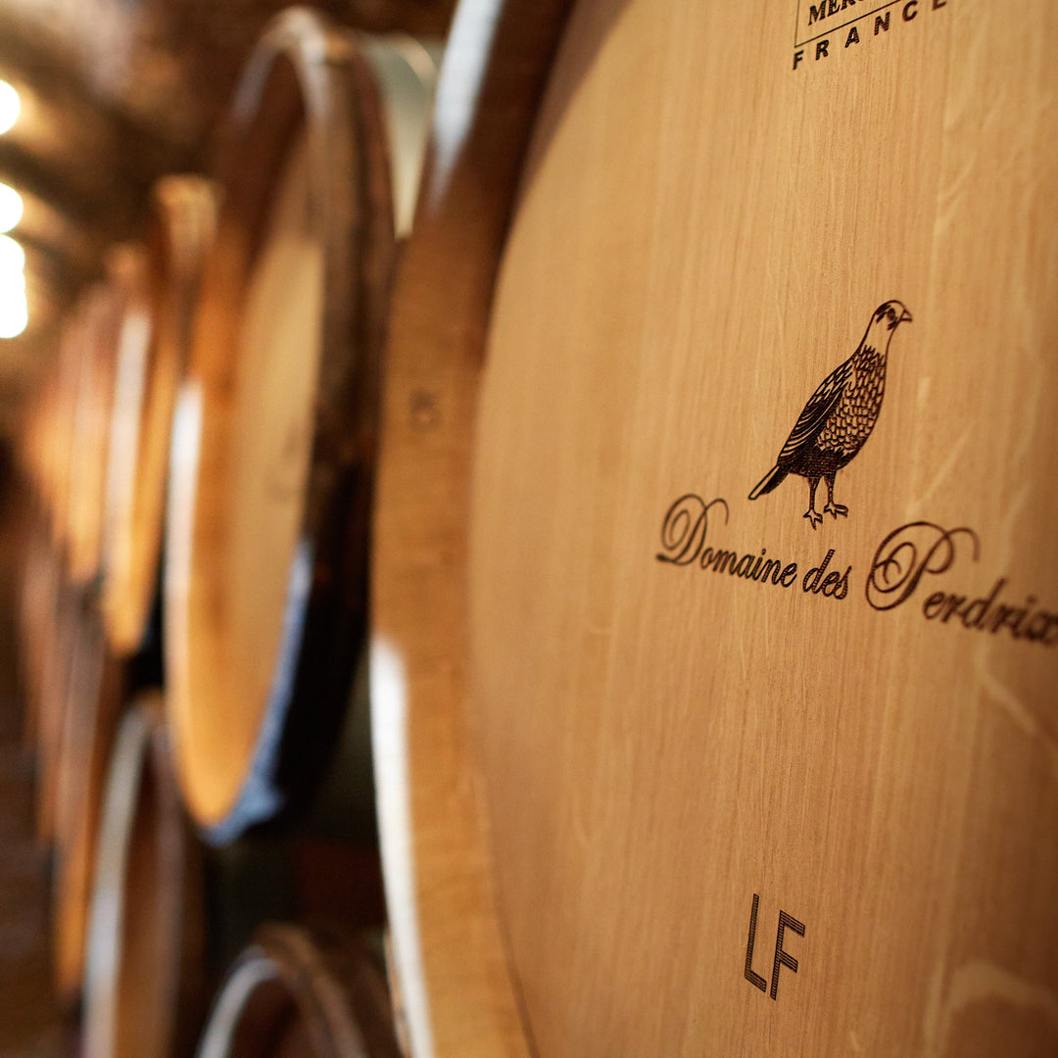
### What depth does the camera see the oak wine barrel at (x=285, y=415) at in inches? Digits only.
45.1

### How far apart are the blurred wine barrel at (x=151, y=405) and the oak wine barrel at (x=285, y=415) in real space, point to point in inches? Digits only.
27.1

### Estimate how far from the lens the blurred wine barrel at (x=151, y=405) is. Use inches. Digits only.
70.1

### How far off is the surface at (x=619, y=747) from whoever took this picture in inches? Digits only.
26.8

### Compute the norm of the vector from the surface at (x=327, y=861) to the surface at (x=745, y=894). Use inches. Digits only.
27.7

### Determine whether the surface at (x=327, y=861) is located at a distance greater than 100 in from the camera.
no

